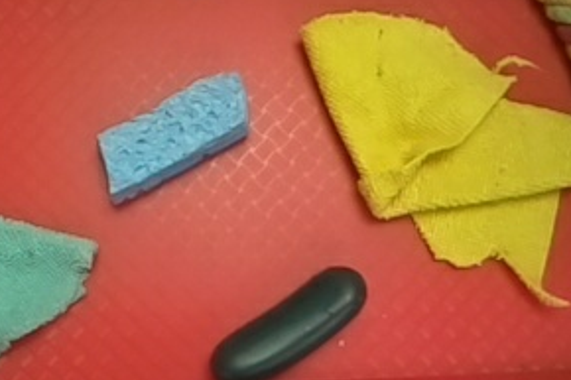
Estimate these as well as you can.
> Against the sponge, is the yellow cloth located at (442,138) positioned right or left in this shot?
right
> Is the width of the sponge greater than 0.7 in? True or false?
true
